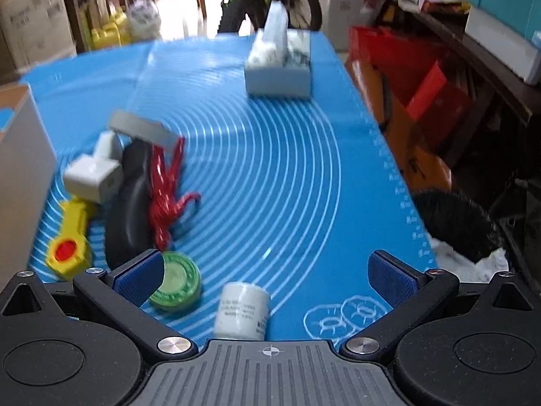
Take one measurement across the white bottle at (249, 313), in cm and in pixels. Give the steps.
Real size ≈ 3.8 cm
Edges: (217, 307), (269, 317)
Size in pixels = √((269 − 217)² + (317 − 307)²) = 53 px
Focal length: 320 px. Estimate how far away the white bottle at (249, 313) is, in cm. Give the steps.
Distance from the camera = focal length × real size ÷ size in pixels = 320 × 3.8 ÷ 53 = 22.9 cm
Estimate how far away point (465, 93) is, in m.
0.73
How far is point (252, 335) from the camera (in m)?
0.20
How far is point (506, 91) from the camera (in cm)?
50.5
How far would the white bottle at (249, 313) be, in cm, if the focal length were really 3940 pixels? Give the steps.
Distance from the camera = focal length × real size ÷ size in pixels = 3940 × 3.8 ÷ 53 = 282.5 cm
